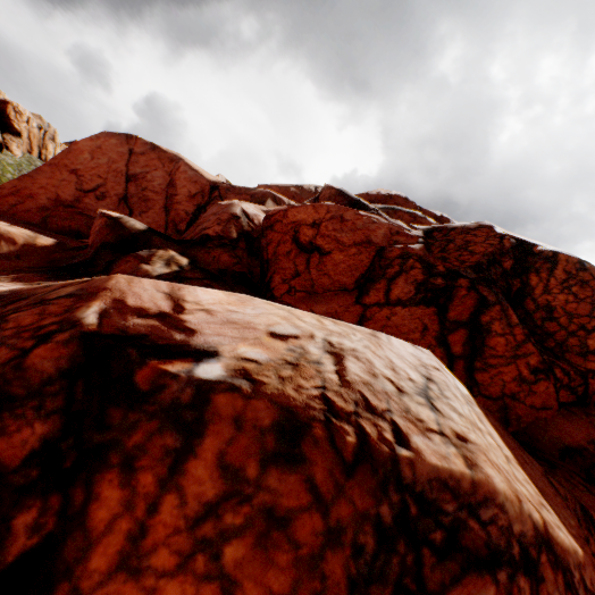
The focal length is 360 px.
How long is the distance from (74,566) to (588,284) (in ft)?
56.8

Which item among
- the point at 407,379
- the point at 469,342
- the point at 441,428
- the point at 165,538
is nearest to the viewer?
the point at 165,538

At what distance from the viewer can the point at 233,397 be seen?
4.06m

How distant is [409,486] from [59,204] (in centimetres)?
2964

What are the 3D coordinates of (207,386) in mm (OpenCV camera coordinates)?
(-1016, 1004, 4125)

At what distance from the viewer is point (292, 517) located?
3570 mm

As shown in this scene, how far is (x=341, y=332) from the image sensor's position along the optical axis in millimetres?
6924

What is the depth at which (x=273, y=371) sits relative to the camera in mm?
4784

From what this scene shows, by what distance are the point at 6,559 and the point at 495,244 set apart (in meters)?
16.0

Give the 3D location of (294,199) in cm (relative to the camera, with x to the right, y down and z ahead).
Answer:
(-25, -945, 3476)

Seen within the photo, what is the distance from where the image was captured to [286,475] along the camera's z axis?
147 inches

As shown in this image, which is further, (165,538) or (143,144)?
(143,144)

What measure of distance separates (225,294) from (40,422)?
3630 millimetres

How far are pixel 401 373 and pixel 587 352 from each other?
1116cm

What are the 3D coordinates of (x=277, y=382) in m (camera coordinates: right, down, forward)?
(-0.25, 1.06, 4.57)

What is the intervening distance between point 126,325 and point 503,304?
40.7 ft

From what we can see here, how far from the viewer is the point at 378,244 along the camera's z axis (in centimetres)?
1508

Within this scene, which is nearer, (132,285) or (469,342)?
(132,285)

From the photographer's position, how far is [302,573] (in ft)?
11.0

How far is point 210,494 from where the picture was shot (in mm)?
3758

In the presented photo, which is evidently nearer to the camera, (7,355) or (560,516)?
(7,355)

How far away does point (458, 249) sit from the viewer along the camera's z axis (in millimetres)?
14683

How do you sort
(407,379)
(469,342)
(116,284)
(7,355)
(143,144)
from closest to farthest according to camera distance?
1. (7,355)
2. (116,284)
3. (407,379)
4. (469,342)
5. (143,144)
